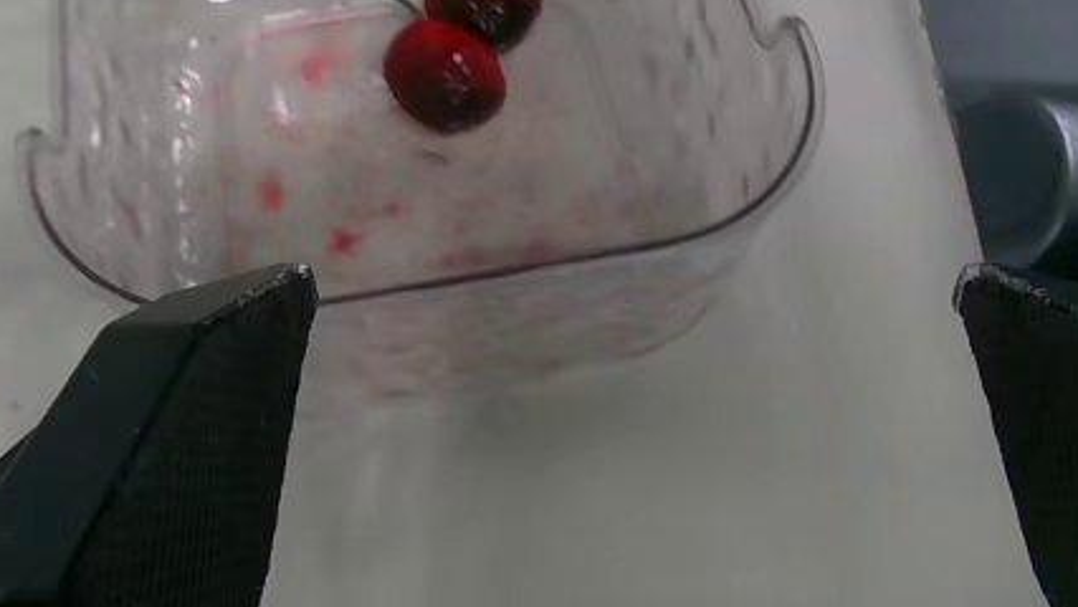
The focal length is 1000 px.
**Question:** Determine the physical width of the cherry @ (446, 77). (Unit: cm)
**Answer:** 3.3 cm.

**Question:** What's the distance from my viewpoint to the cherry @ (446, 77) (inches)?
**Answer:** 10.1 in.

